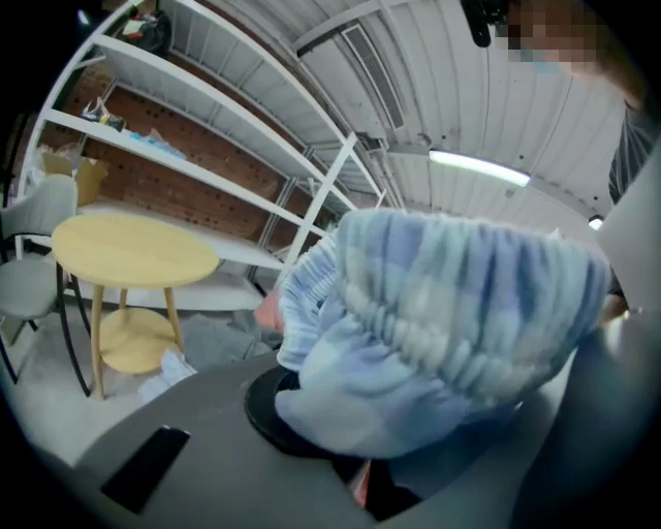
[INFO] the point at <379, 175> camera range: 2.47 m
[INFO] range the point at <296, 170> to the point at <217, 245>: 0.91 m
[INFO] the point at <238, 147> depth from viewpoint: 1.11 m
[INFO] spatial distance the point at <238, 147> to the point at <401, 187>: 3.32 m
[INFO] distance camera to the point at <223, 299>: 1.11 m
